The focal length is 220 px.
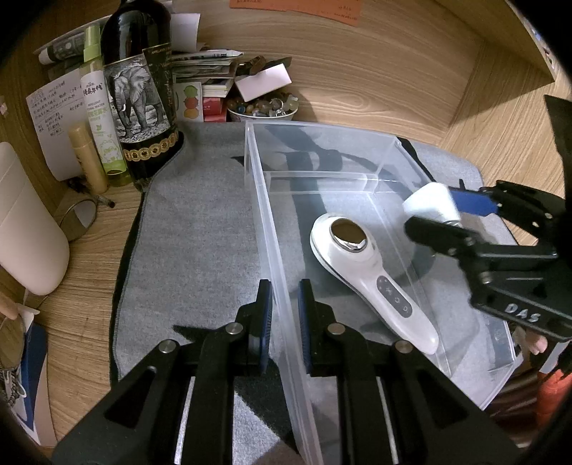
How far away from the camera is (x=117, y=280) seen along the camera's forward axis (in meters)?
0.152

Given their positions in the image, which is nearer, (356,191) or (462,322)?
(462,322)

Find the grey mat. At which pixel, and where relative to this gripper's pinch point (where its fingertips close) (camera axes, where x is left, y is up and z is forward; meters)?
(200, 229), offset (0.077, 0.037, 0.058)

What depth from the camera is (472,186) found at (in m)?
0.329

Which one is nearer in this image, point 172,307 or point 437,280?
point 172,307

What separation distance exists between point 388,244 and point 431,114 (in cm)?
40.5

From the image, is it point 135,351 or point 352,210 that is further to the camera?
point 352,210

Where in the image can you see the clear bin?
[357, 186]

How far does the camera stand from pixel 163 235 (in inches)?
7.06

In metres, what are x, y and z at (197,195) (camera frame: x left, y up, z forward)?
(0.091, 0.037, 0.210)

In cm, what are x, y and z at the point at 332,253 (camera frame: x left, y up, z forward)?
(-3.3, -1.5, 15.3)

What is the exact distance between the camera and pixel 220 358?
60 millimetres

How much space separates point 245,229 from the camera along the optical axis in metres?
0.196

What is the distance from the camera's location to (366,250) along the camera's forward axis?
0.153 metres

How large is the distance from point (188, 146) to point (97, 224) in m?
0.144

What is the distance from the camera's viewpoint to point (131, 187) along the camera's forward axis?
221 mm

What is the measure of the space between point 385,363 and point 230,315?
0.115m

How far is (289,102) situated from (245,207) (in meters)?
0.188

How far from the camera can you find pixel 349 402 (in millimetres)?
44
